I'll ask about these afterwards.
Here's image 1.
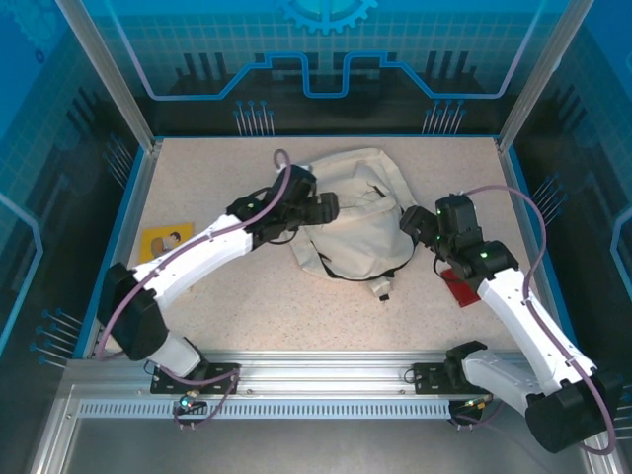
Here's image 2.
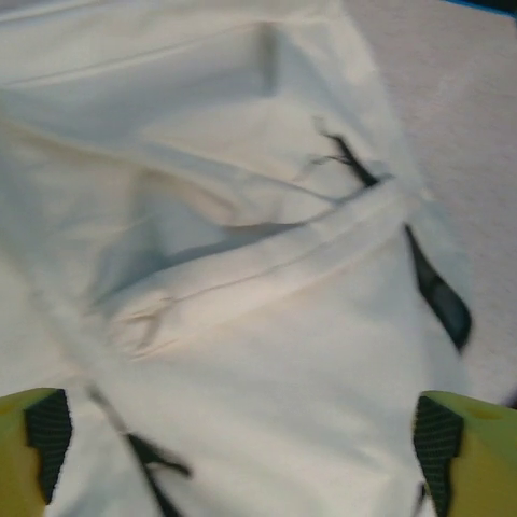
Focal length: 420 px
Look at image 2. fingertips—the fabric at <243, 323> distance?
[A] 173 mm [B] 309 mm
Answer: [A]
